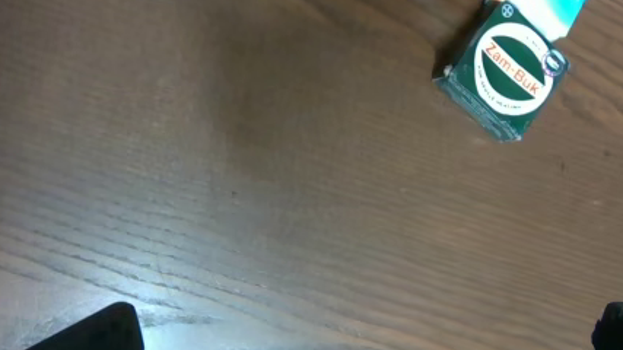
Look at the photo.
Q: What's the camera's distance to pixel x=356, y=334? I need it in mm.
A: 288
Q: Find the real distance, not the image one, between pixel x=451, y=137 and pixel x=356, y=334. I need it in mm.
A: 135
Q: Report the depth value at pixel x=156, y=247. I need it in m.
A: 0.269
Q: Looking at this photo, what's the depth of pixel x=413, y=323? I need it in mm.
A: 294
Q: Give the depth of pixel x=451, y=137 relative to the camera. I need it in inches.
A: 11.6
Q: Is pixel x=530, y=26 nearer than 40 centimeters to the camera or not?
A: yes
